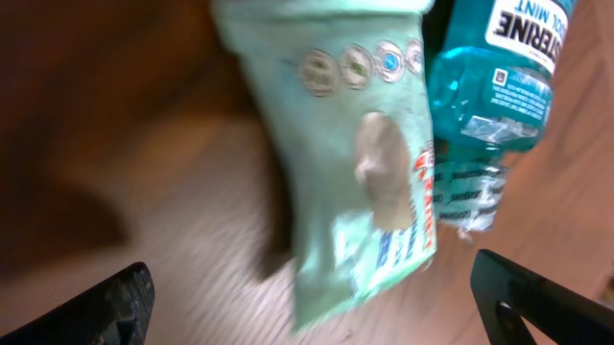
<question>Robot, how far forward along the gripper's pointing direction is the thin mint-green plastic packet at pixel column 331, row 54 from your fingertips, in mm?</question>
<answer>About 41 millimeters</answer>
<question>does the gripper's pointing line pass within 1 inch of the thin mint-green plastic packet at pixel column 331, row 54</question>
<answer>No</answer>
